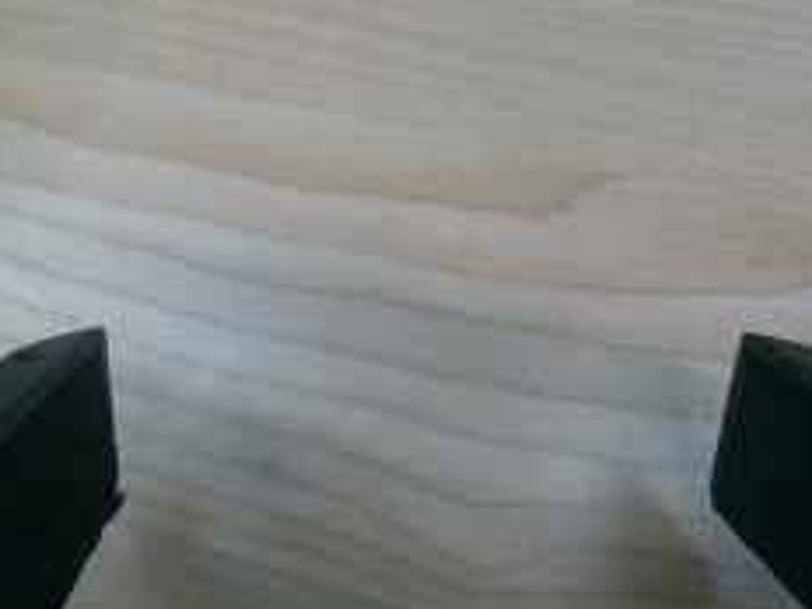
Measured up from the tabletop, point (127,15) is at 0.0 cm.
